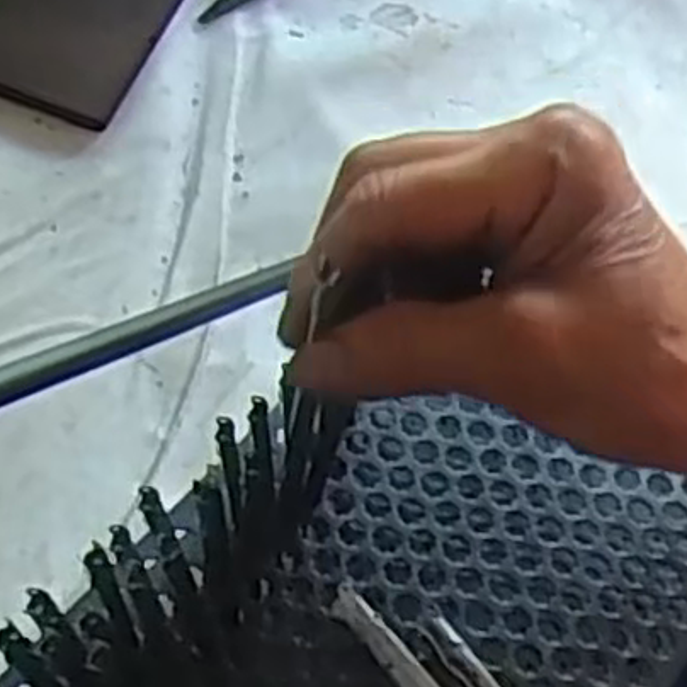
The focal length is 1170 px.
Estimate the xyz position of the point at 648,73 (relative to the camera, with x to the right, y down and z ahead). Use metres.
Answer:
(0.149, -0.132, 0.561)

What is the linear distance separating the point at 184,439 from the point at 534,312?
23.3 centimetres

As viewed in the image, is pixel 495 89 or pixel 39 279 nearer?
pixel 39 279

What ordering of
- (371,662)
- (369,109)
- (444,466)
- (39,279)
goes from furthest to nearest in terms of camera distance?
(369,109) → (39,279) → (444,466) → (371,662)

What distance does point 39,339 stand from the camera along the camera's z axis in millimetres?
475

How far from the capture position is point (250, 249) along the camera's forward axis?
1.647 ft

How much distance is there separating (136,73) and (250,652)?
29.5 centimetres

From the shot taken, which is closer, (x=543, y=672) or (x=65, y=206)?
(x=543, y=672)

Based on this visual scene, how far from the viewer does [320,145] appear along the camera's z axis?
1.717ft

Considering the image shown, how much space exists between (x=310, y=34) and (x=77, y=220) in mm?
151

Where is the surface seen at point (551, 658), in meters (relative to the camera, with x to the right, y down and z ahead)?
(0.059, 0.090, 0.338)

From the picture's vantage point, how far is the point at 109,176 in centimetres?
51.2

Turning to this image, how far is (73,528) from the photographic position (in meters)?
0.434

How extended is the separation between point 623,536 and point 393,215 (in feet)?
0.488

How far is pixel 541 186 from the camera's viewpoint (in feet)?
0.830

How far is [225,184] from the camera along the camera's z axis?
517mm

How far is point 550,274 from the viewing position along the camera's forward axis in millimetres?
255

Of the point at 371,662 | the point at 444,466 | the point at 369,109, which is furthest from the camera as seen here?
the point at 369,109

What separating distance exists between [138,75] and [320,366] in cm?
29.9

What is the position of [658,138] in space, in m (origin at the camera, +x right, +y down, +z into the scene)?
(0.147, -0.095, 0.535)

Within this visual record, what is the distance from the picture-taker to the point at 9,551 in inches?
17.00

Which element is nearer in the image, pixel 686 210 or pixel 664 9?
pixel 686 210

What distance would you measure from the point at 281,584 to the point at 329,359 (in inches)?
3.70
